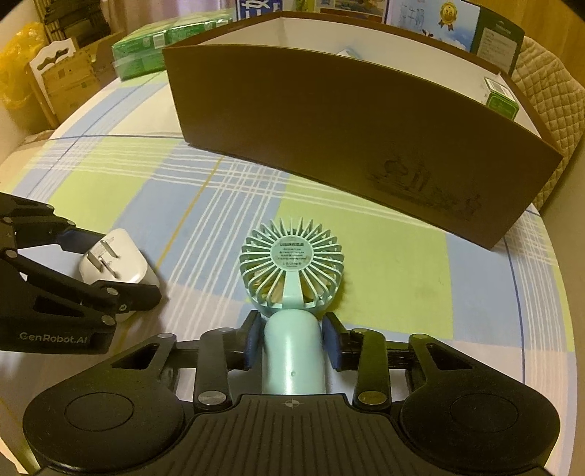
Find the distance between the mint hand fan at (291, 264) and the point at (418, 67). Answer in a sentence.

The estimated distance from the point at (418, 67) to the mint hand fan at (291, 264) is 356 mm.

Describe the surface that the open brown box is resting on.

A table with a pastel striped covering.

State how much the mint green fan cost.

Can't tell its price from the photo.

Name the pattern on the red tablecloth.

The tablecloth isn't red; it's striped in pale blue, green and white.

